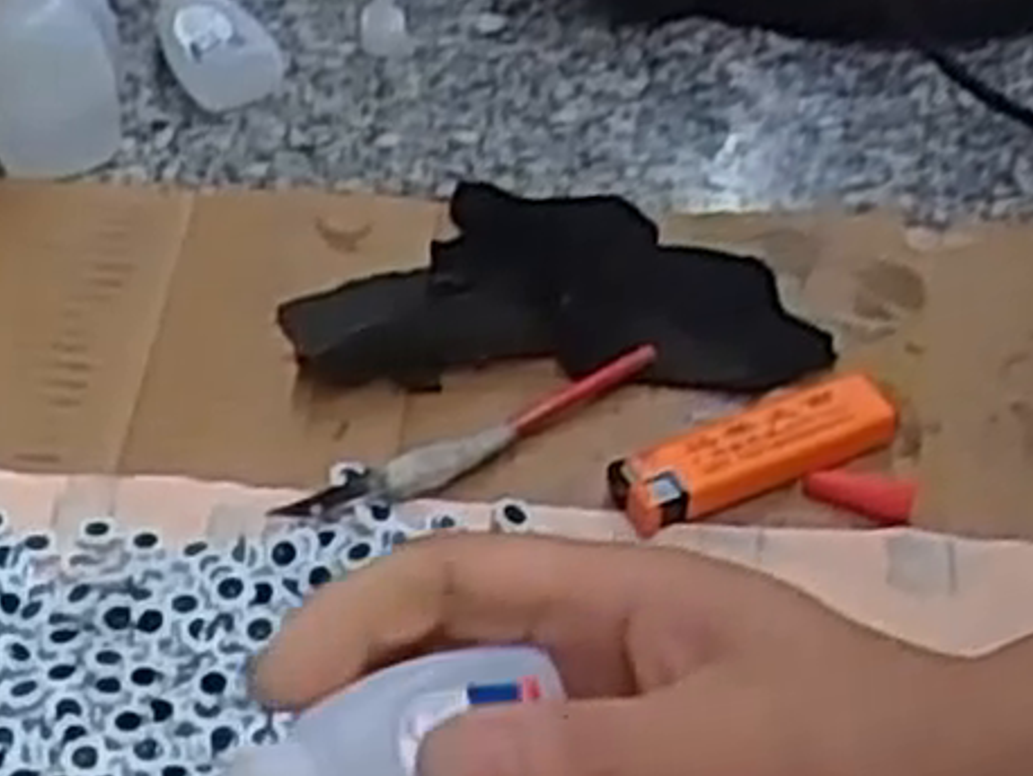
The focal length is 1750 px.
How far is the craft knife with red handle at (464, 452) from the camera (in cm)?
49.6
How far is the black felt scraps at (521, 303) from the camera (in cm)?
52.3
